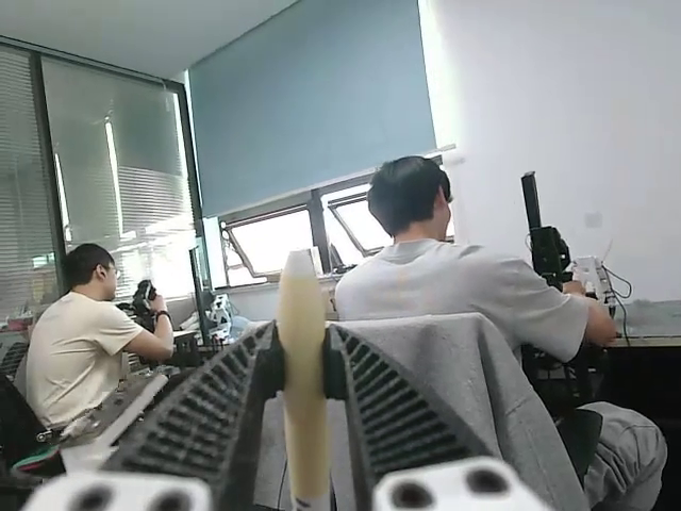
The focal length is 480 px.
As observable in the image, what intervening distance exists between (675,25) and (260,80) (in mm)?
2127

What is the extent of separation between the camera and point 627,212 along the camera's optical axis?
1708 mm

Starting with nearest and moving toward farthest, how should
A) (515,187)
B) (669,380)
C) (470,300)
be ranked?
(470,300)
(669,380)
(515,187)

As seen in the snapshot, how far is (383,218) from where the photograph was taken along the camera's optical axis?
1.02 metres

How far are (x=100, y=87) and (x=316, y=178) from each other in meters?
1.55

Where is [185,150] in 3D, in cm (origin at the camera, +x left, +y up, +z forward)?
(104.1, 70.9, 339.6)

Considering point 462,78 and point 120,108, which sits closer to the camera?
point 462,78

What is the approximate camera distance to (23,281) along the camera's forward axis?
2.65 meters

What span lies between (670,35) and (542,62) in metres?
0.42

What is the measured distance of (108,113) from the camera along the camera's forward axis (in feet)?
10.14

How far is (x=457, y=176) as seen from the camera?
7.006 ft

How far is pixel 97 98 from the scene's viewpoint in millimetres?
3056

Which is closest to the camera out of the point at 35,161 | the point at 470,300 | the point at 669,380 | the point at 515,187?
the point at 470,300

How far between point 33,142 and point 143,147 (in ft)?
2.08

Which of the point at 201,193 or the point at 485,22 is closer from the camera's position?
the point at 485,22

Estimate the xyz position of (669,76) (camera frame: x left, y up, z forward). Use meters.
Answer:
(-1.122, 0.587, 1.610)

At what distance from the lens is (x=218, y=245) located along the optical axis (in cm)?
333.9

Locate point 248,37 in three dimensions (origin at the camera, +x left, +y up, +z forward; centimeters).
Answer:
(53.3, 133.2, 302.0)

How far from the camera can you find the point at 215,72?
3.24m

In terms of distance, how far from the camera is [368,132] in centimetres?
248.1

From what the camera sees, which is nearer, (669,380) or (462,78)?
(669,380)

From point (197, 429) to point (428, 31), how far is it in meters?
2.37

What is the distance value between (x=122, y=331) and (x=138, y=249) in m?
1.53
